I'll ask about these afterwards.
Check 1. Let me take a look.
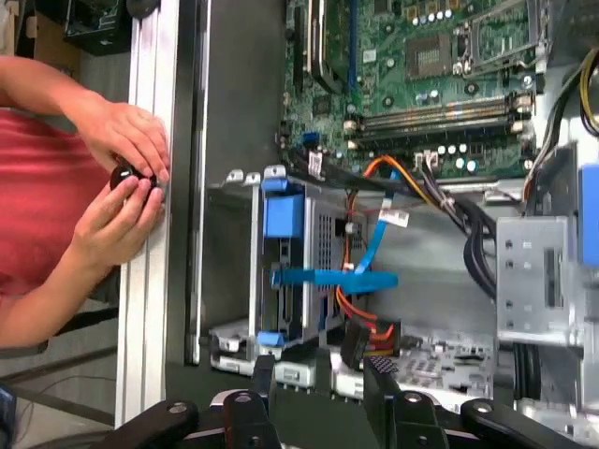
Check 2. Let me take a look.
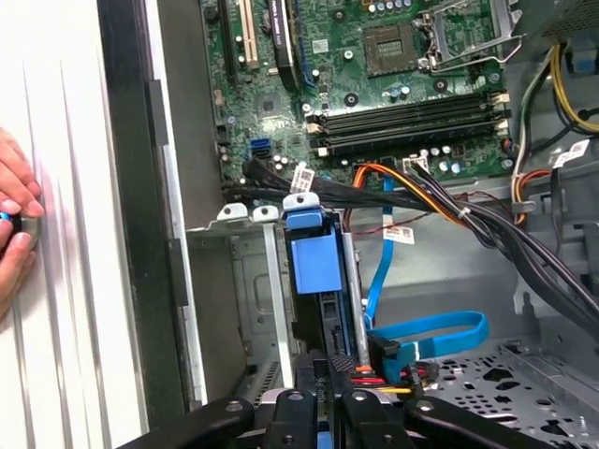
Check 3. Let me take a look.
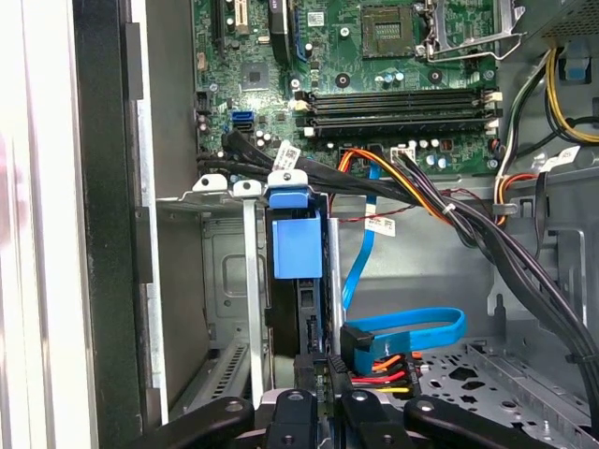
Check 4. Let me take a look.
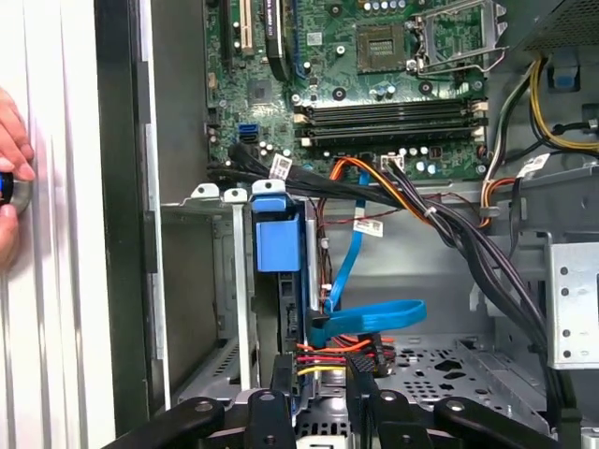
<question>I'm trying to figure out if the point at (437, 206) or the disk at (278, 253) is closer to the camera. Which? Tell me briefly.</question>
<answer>Closer: the disk at (278, 253)</answer>
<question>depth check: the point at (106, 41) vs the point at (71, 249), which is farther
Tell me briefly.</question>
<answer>The more distant is the point at (71, 249).</answer>
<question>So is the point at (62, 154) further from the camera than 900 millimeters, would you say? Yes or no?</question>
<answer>No.</answer>
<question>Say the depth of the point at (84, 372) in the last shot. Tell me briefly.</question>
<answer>It's 376 millimeters away.</answer>
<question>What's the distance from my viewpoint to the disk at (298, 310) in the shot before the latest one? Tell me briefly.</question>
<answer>169 millimeters.</answer>
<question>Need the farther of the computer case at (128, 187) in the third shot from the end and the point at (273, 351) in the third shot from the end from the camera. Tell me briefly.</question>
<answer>It's the point at (273, 351) in the third shot from the end.</answer>
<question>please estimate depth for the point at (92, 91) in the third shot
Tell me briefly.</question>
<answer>It's 147 millimeters away.</answer>
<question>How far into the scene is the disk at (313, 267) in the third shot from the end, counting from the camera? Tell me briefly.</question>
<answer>Maybe 178 millimeters.</answer>
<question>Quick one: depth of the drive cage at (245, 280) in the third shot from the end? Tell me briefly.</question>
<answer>It's 337 millimeters away.</answer>
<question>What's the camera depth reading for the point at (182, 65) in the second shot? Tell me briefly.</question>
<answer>Around 265 millimeters.</answer>
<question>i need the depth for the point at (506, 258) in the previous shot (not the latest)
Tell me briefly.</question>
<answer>Estimated at 211 millimeters.</answer>
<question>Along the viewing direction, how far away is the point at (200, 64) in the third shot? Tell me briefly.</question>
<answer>The camera is 300 millimeters from the point at (200, 64) in the third shot.</answer>
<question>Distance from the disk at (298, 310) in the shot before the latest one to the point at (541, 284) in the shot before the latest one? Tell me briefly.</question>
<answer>Roughly 146 millimeters.</answer>
